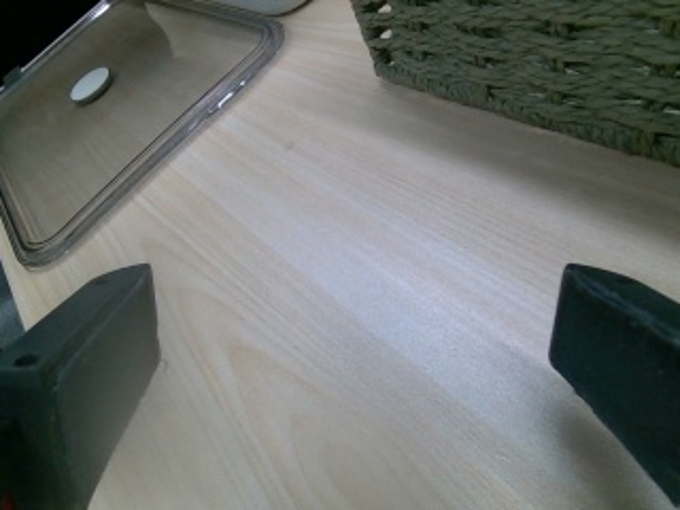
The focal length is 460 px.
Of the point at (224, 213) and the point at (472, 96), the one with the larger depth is the point at (224, 213).
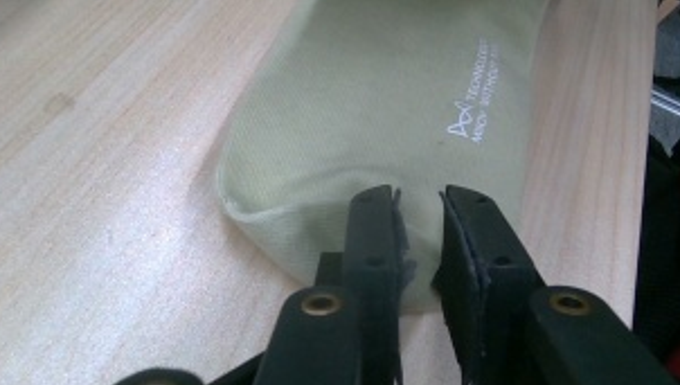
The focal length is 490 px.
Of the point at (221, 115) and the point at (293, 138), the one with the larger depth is the point at (221, 115).
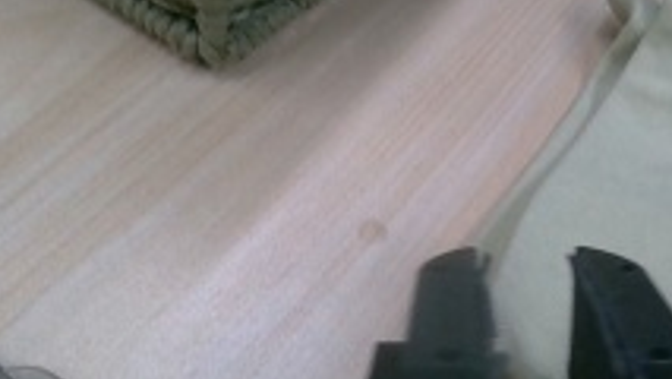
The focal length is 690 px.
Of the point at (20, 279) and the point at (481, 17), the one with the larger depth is the point at (481, 17).
